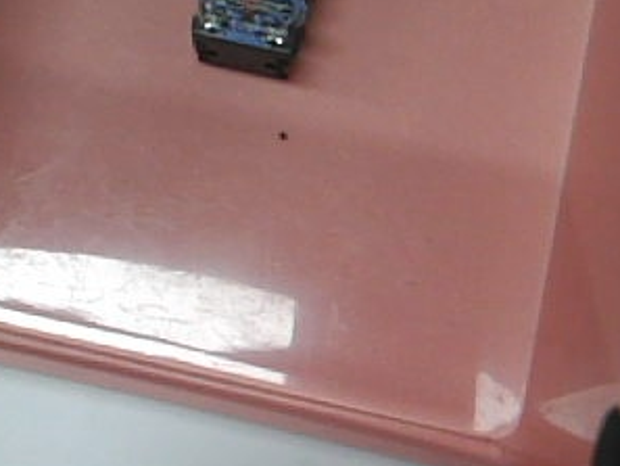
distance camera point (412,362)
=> 0.343 meters
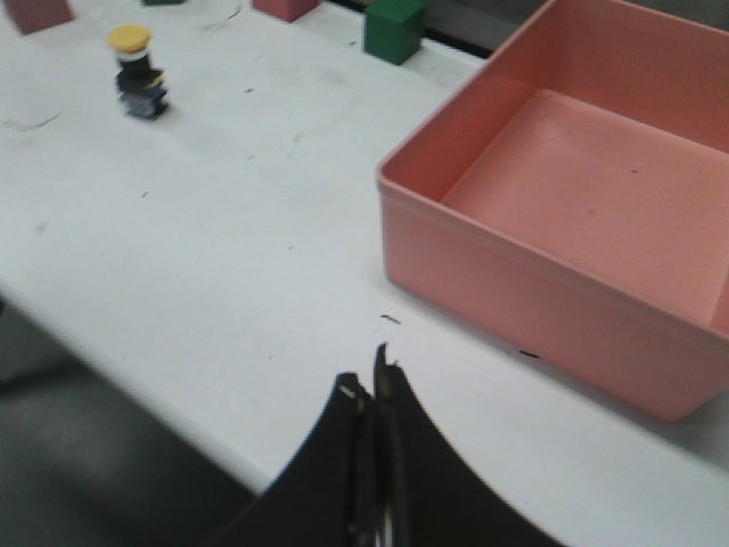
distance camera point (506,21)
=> 0.577 meters
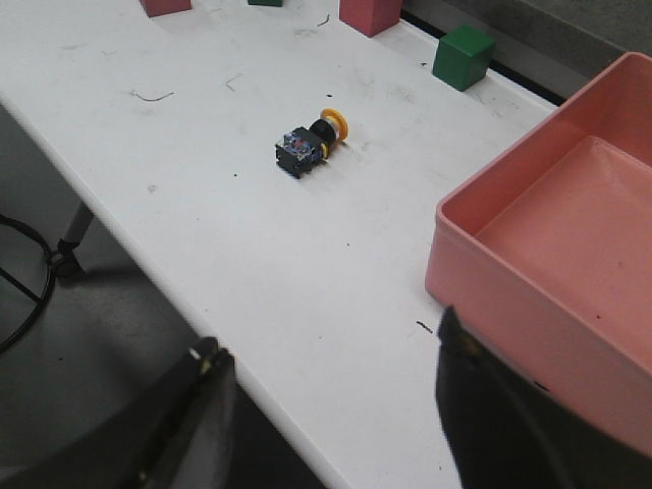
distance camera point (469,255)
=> 0.355 meters
